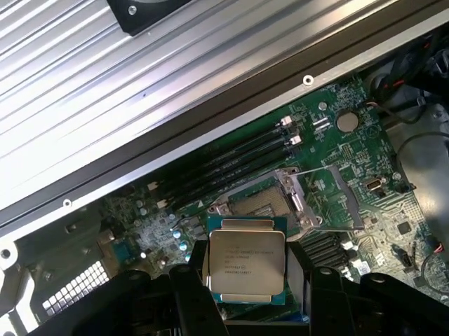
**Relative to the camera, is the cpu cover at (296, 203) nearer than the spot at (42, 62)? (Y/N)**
Y

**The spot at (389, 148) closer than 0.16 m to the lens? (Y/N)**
N

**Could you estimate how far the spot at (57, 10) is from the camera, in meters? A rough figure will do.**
about 0.31 m

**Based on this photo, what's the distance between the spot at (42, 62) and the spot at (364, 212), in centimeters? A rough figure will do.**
about 40 cm

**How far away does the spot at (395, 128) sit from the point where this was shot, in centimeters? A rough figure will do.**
about 28 cm

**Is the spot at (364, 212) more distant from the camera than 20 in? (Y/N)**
N

